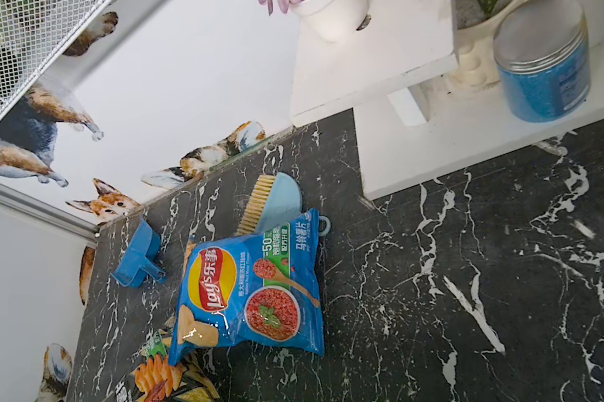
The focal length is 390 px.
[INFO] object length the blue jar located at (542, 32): 99 millimetres
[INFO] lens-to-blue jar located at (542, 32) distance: 320 millimetres
